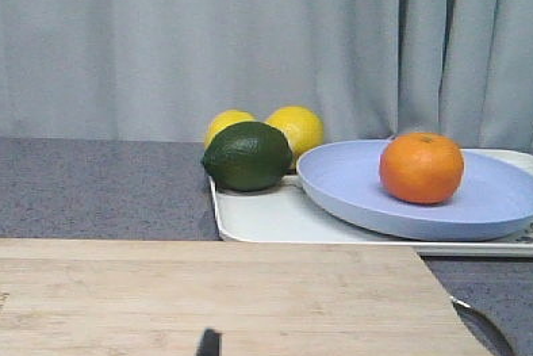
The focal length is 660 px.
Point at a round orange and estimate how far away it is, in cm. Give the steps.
Location: (420, 163)
Edge pixels: (421, 133), (421, 203)
Apparent size = 203 - 133 = 70 px
Actual size ≈ 6.6 cm
Depth = focal length * actual size / apparent size = 660 * 6.6 / 70 = 62.2 cm
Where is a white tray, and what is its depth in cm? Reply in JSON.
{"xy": [279, 214], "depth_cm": 62.0}
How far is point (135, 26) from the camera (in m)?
0.755
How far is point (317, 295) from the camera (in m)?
0.452
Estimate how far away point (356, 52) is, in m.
0.782
